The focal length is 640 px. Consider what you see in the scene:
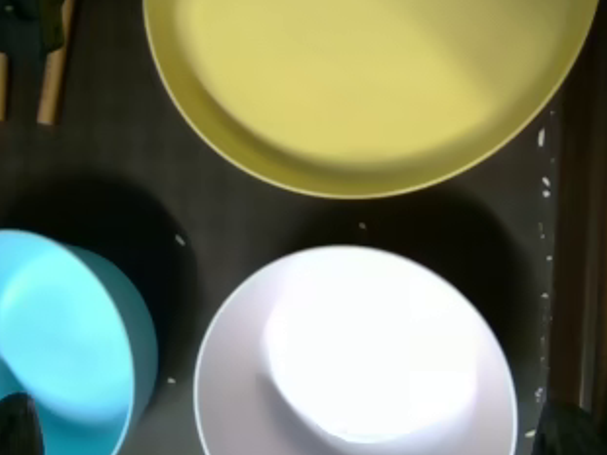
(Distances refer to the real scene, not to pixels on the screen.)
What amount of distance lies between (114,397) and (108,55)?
165 mm

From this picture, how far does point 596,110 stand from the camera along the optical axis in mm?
251

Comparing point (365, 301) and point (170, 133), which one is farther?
point (170, 133)

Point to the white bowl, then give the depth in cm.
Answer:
(356, 399), 27.4 cm

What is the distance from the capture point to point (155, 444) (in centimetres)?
30.4

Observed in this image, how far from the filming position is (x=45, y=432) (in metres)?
0.31

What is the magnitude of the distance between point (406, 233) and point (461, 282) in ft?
0.10

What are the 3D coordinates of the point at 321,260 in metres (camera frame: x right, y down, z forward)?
(0.007, 0.013, 0.258)

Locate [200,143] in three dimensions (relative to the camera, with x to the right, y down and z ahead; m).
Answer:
(-0.048, -0.039, 0.291)

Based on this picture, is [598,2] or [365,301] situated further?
[365,301]

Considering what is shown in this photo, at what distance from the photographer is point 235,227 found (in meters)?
0.29

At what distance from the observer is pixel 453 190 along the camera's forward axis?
0.871ft

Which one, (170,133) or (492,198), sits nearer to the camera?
(492,198)

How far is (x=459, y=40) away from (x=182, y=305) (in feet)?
0.56

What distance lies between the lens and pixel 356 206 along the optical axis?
27.6 centimetres

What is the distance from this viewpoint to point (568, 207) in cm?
25.5

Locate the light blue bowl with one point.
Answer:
(32, 358)

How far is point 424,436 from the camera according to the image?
0.26 metres

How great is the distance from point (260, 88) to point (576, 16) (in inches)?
5.09
